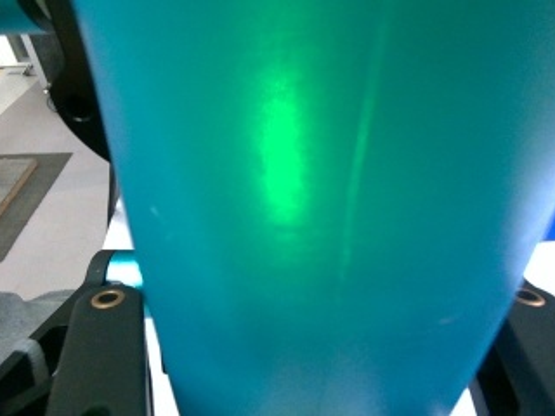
Operator: Which has the larger distance to the camera, point (80,184) or point (169,297)?
Robot: point (80,184)
Operator: Which is the more distant of point (54,236) and point (352,264)?
Robot: point (54,236)
Operator: Who's closer to the camera, point (16,186) or point (510,316)?
Robot: point (510,316)
Operator: How far would I have to move to get from point (80,184) to point (54,236) in a straight line? In metres, please.
Robot: 0.31 m
Operator: What's the z-distance of point (63,132) from the camera? In metres, please.
Robot: 1.79 m
Operator: Judging from the image, how far is point (16,186) from point (63,132)? In metres, please.
Robot: 0.47 m
